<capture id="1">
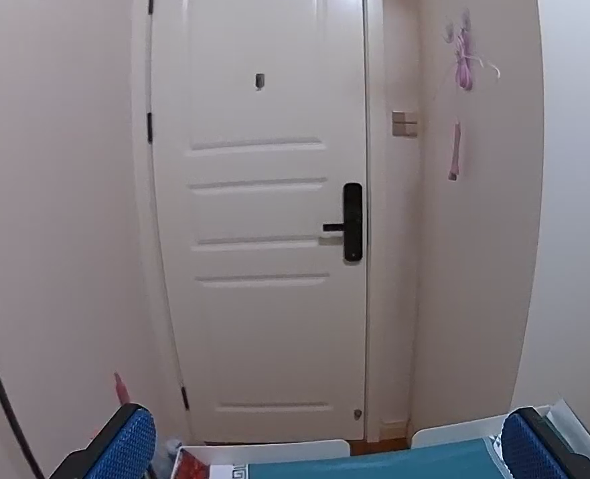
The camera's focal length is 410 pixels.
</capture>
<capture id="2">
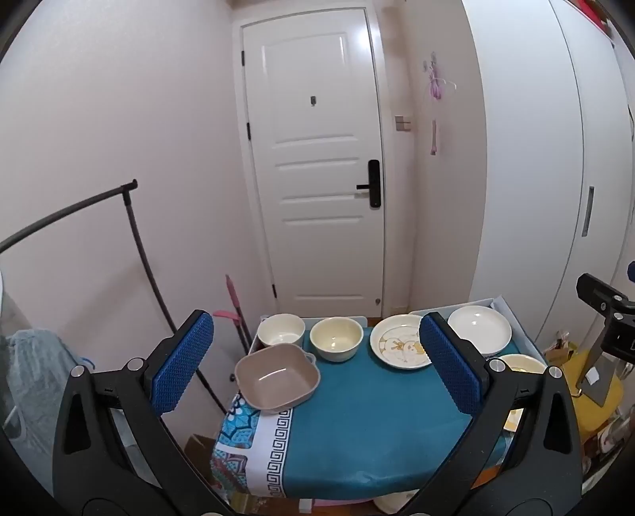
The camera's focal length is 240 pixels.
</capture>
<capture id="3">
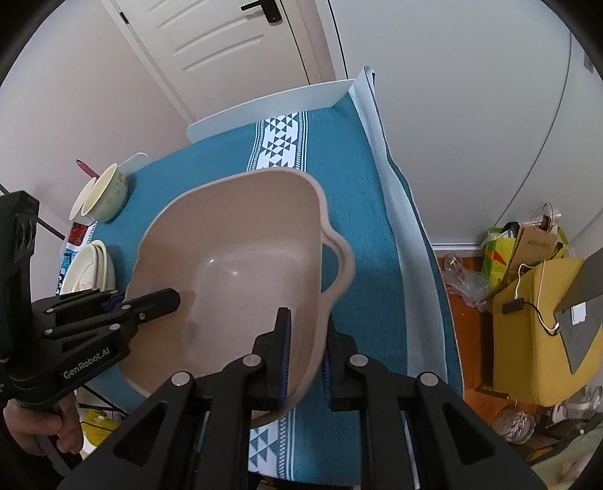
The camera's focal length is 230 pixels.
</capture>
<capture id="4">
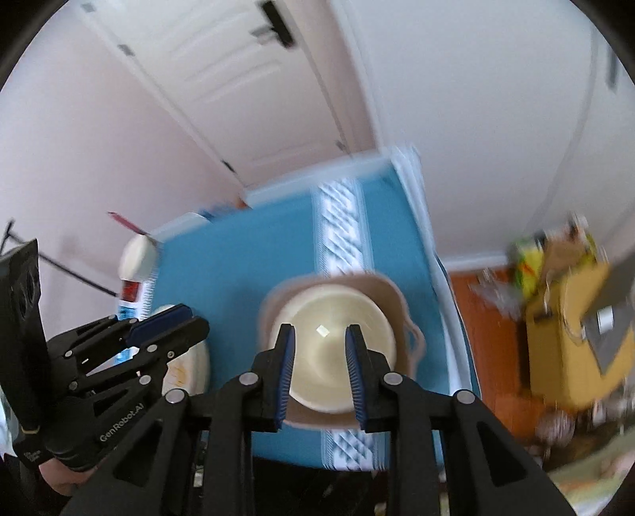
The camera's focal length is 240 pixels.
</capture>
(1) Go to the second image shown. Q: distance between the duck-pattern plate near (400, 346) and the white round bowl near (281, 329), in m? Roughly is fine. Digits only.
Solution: 0.3
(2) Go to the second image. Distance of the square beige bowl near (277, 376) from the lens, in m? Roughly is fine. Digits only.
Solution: 0.5
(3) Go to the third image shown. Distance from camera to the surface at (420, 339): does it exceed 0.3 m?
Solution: No
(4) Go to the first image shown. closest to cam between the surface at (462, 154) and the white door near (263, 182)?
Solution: surface at (462, 154)
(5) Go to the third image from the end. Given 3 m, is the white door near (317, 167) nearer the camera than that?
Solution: Yes
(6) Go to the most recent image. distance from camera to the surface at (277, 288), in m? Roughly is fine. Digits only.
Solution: 0.3
